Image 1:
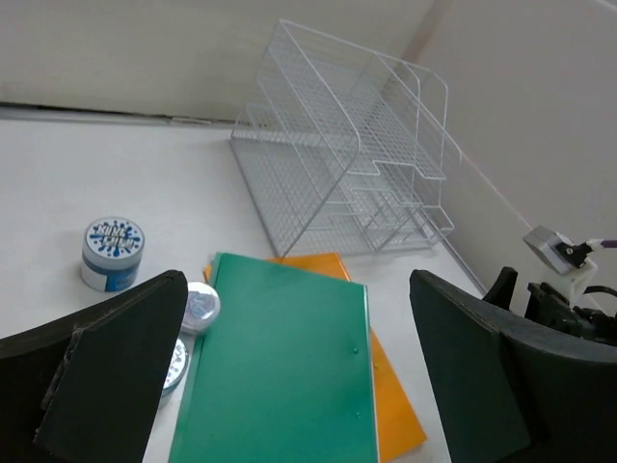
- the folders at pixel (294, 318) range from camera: 54 centimetres
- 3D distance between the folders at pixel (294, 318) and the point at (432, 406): 25 centimetres
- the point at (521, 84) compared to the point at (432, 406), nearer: The point at (432, 406)
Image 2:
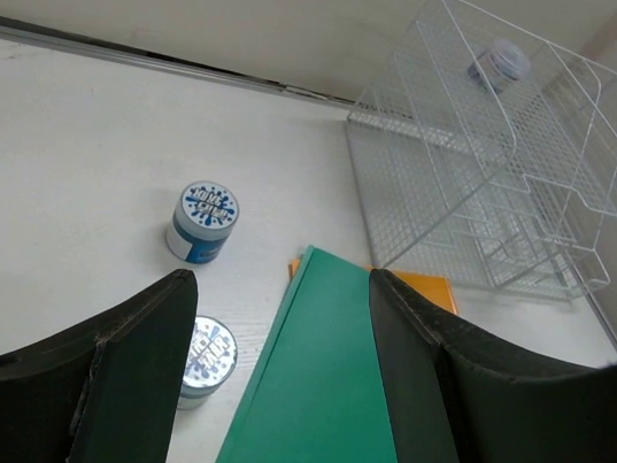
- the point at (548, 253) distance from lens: 77 centimetres
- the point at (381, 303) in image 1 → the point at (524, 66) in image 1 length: 57 centimetres
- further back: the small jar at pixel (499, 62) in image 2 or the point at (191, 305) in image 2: The small jar at pixel (499, 62) in image 2
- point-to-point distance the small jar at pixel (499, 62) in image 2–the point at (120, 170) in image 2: 47 centimetres
